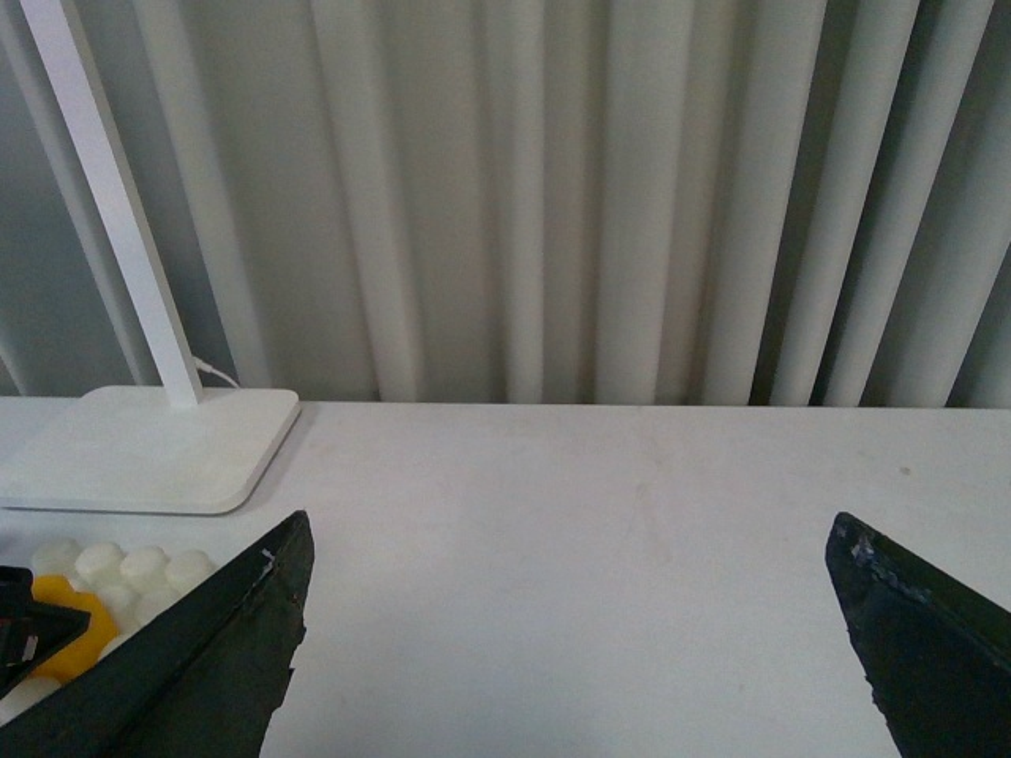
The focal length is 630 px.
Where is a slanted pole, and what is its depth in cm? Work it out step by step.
Pixel: (109, 190)
Edge pixels: (97, 206), (136, 192)
Apparent size = sqrt((136 - 97)**2 + (206 - 192)**2) = 41 px
Physical size ~ 3.1 cm
Depth = focal length * physical size / apparent size = 630 * 3.1 / 41 = 47.6 cm
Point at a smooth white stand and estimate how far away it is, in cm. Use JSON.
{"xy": [152, 446], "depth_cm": 51.9}
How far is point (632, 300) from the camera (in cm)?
56.9
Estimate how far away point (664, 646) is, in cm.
35.9
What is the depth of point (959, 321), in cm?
53.8
